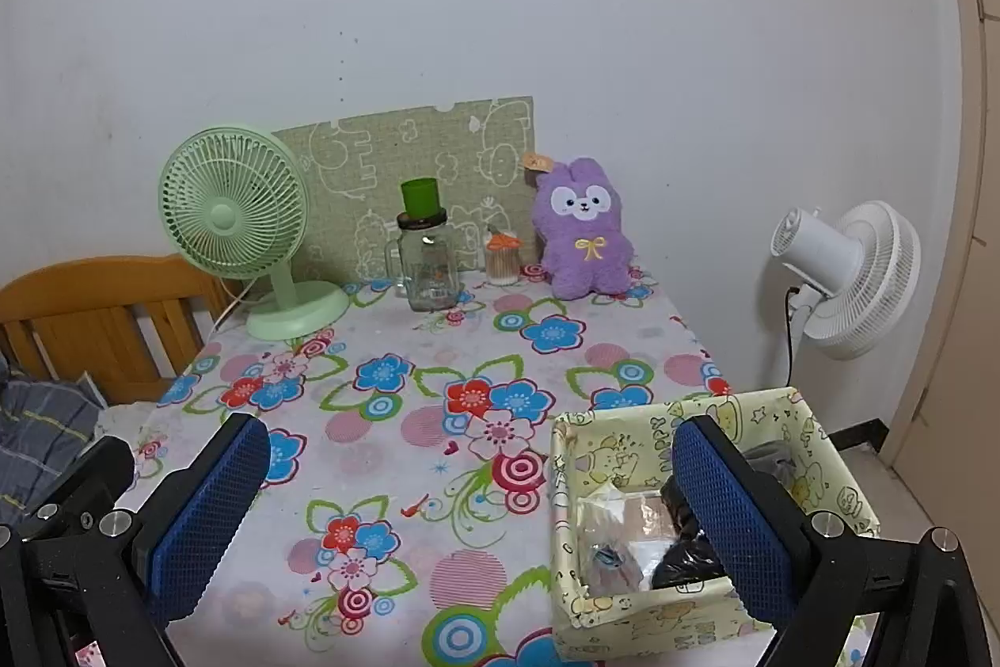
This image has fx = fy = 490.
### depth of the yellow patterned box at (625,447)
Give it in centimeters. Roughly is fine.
33 cm

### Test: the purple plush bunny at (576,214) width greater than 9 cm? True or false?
true

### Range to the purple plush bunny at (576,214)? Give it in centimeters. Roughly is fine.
69 cm

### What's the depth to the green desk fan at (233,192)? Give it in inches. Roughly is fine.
22 in

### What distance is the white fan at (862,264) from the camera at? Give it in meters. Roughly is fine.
0.60 m

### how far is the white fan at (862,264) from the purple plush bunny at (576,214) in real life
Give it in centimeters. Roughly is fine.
50 cm

